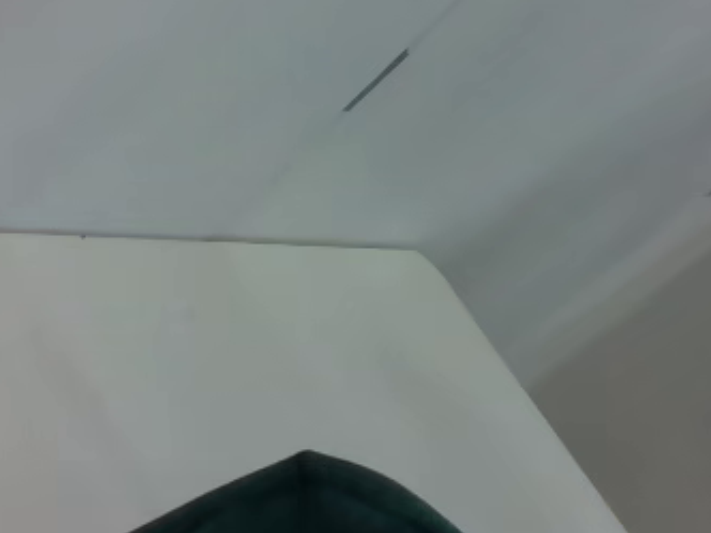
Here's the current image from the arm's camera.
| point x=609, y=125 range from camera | 894 mm |
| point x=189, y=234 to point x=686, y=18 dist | 340 mm |
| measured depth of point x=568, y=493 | 837 mm |
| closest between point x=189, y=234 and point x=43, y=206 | Point x=43, y=206 |
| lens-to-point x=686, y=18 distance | 795 mm |
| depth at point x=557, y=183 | 952 mm |
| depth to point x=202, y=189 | 620 mm |
